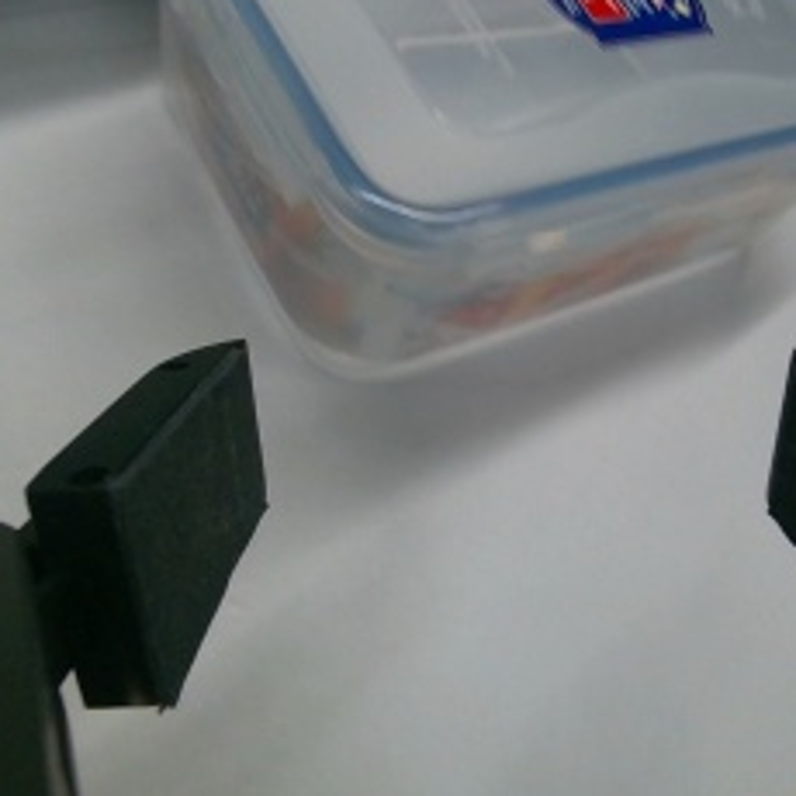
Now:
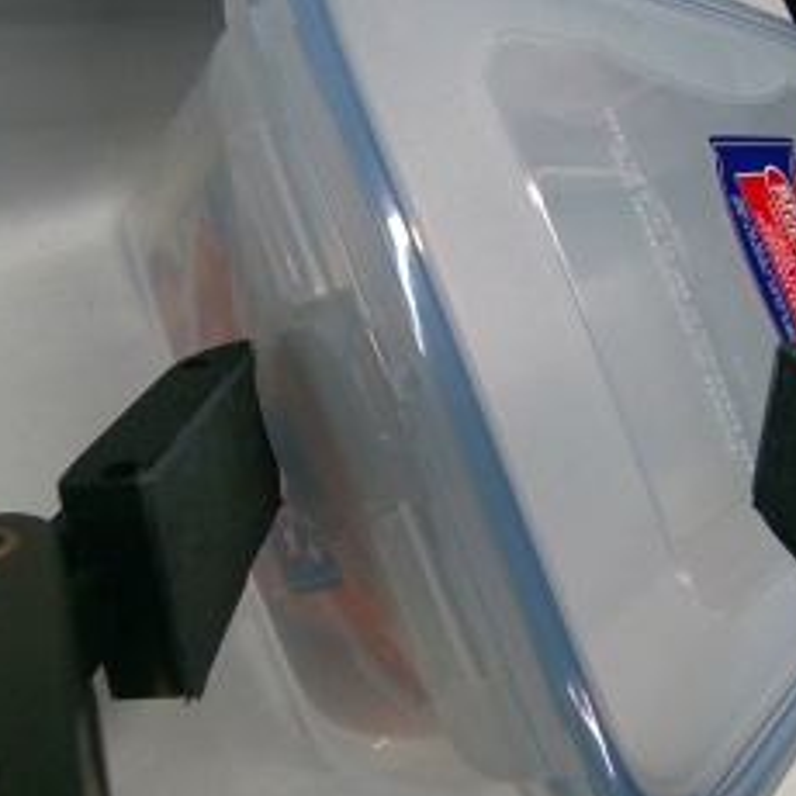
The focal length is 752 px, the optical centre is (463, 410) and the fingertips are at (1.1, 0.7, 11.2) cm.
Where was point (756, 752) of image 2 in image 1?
[518, 196]
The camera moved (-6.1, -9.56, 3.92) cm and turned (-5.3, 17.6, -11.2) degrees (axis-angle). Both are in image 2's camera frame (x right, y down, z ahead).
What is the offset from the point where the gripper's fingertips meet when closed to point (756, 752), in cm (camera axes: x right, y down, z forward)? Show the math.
Match in image 1: (518, 196)
Lens distortion: small
Without the rotation = (518, 196) rotated by (5.3, -17.6, 11.2) degrees = (333, 107)
Parallax in y = 107 − 752 = -645 px
Pixels from centre = 107 − 410 = -303 px
Depth = (focal length × move down − pixels from centre × move ahead) ÷ parallax = (752 × (-9.56) − (-303) × 3.92) ÷ (-645) = (-7189.12 − (-1187.76)) ÷ (-645) = -6001.36 ÷ (-645) = 9.3 cm
Right of the camera = (x − centre x) × depth ÷ focal length = (756 − 463) × 9.3 ÷ 752 = 3.6 cm
Down from the camera = (y − centre y) × depth ÷ focal length = (752 − 410) × 9.3 ÷ 752 = 4.2 cm
From the fingertips = (right, down, depth) − fingertips = (3.6, 4.2, 9.3) − (1.1, 0.7, 11.2) = (2.5, 3.5, -1.9) cm
Between the fingers? no
